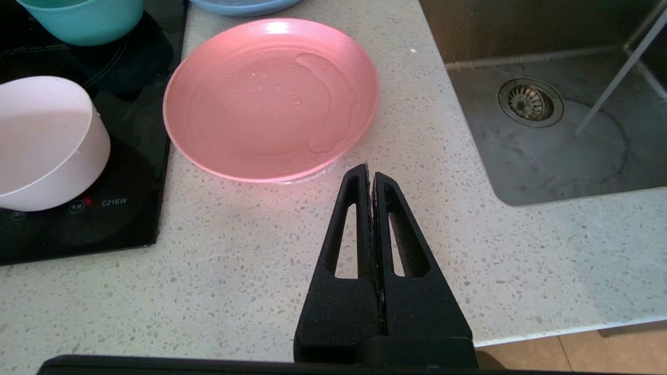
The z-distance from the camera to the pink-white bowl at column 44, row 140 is 0.301 m.
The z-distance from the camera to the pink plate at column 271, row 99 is 0.347 m.
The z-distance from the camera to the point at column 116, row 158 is 0.328 m.
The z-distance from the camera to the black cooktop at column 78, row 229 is 0.294 m.
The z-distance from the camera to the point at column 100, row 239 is 0.289 m.
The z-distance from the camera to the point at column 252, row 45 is 0.373 m.
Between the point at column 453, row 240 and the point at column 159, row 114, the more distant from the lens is the point at column 159, row 114.
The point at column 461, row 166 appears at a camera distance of 0.315 m.
